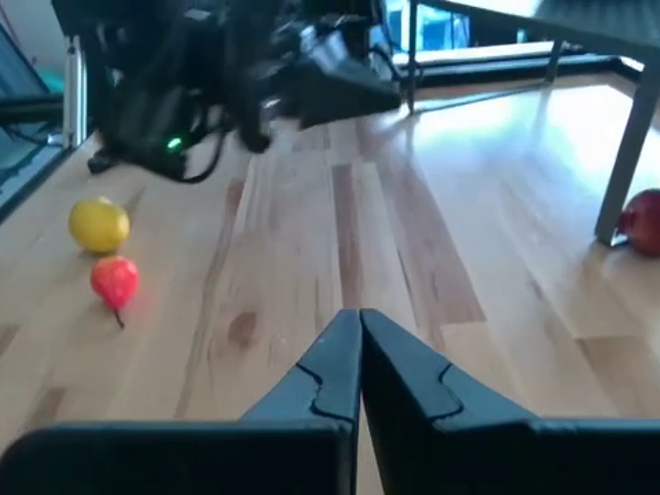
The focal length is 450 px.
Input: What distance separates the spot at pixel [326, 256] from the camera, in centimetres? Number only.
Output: 34.0
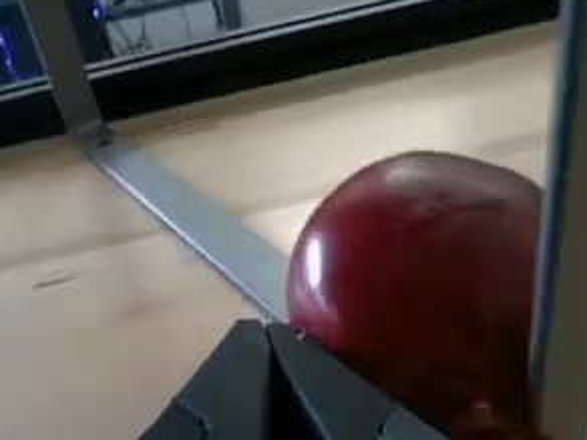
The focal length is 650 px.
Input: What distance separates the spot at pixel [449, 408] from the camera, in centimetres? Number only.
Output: 9.9
